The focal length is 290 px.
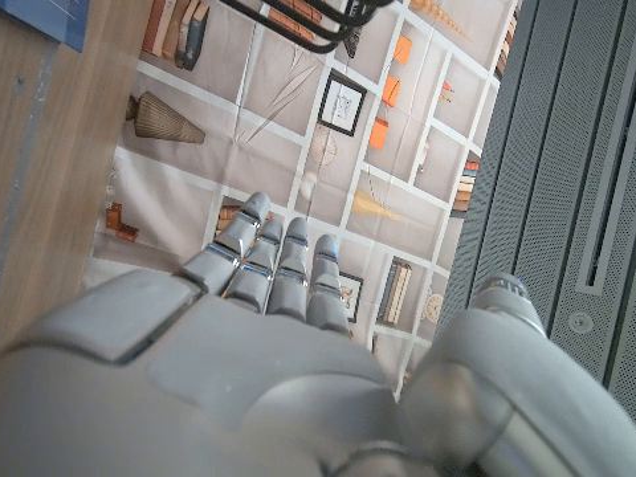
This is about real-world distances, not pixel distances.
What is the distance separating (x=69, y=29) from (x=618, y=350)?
5.044 ft

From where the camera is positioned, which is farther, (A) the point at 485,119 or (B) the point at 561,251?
(B) the point at 561,251

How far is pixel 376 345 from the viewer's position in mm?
805

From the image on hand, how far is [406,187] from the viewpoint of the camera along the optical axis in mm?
775

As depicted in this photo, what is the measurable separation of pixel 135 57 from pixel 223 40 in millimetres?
161

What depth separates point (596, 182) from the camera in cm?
118.3

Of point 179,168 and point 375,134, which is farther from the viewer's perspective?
point 375,134

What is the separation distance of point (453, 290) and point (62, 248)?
5.478 ft

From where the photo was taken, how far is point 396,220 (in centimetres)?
77.7

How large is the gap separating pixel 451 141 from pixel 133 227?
786 millimetres

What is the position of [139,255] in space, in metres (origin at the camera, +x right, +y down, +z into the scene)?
(-0.339, 0.030, 0.551)

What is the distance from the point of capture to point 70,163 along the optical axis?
372 millimetres

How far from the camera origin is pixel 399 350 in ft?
2.752

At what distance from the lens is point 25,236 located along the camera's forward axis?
0.309 meters

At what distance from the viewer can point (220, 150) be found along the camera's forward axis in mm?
591

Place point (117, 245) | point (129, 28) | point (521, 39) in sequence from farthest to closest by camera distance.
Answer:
point (521, 39) > point (117, 245) > point (129, 28)

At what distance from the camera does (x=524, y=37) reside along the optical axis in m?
1.611

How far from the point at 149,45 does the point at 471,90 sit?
0.772 m

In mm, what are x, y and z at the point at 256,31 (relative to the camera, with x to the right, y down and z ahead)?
(-124, -381, 598)

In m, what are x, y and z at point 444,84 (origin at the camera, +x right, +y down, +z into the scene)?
(0.326, -0.368, 0.783)

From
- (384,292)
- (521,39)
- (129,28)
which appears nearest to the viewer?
(129,28)

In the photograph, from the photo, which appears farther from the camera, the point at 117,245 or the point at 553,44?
the point at 553,44

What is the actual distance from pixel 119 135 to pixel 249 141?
0.756ft
